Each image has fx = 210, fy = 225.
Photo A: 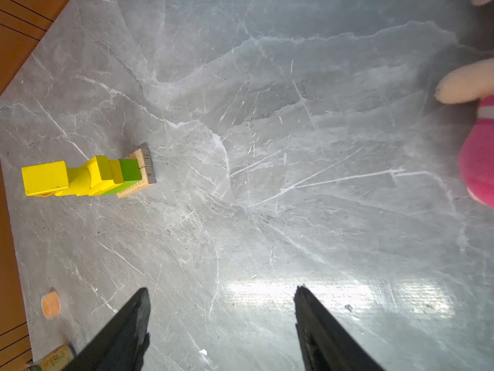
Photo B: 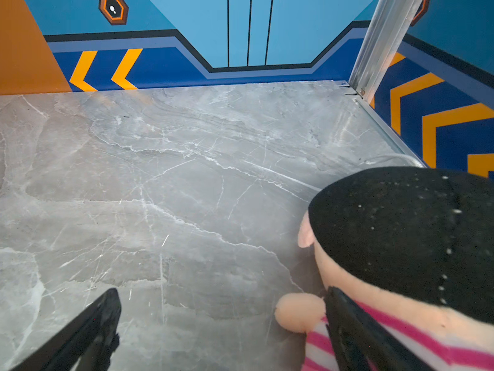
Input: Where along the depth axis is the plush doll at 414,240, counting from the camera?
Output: Depth: 11.3cm.
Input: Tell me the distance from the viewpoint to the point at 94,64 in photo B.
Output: Close to 35.7cm.
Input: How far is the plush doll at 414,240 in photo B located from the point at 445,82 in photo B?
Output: Around 32.0cm.
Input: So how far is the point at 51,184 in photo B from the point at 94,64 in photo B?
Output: Best guess: 26.4cm.
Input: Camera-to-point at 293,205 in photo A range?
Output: Depth: 21.8cm.
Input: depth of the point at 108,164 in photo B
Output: Somewhere near 24.3cm.
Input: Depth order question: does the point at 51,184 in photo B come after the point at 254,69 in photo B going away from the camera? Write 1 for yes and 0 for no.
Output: 0
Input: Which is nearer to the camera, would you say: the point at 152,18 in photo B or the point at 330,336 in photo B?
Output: The point at 330,336 in photo B is the nearer one.
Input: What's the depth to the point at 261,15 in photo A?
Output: Looks like 21.4cm.
